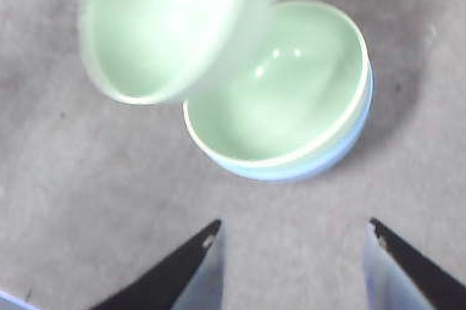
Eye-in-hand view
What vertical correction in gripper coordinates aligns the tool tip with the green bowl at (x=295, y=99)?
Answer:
6.6 cm down
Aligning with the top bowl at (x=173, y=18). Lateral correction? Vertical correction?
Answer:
7.7 cm left, 1.0 cm up
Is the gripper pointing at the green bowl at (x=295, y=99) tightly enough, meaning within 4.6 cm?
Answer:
nope
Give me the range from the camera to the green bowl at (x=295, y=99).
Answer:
approx. 44.2 cm
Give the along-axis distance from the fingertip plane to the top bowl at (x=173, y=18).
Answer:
approx. 23.6 cm
